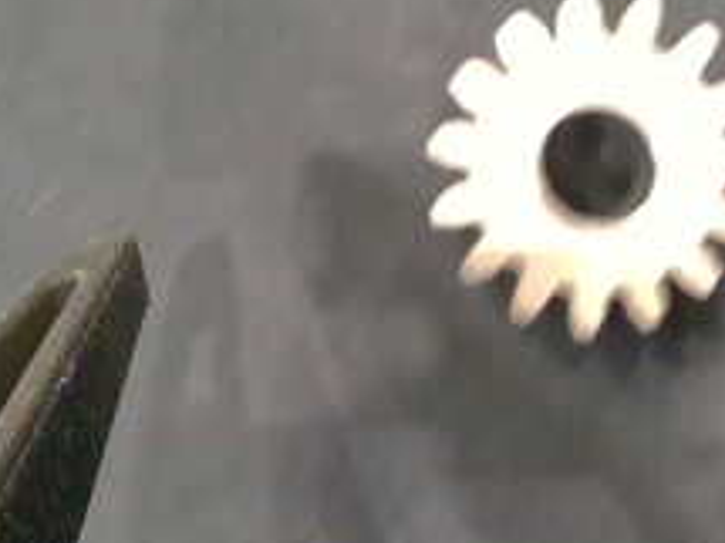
Prompt: Estimate depth: the loose gear @ x=601, y=166. Report lengths in cm.
Response: 15.2

Prompt: Measure how far the surface at x=349, y=318 and the loose gear @ x=601, y=166 are from each other. Report lengths in cm.
Response: 4.4

Prompt: From the camera, how far is the surface at x=355, y=227? Report lengths in cm.
Response: 16.4

Prompt: How far off is the surface at x=119, y=244 from whoever took this picture? Report lengths in cm.
Response: 12.6

Prompt: distance from camera to the surface at x=123, y=480? Report lengths in cm.
Response: 17.2

Prompt: What's the z-distance of the surface at x=601, y=433 from the camera? Report lengths in cm.
Response: 16.4

Prompt: Now determine: the surface at x=349, y=318 or the surface at x=699, y=177, which is farther from the camera?
Response: surface at x=349, y=318

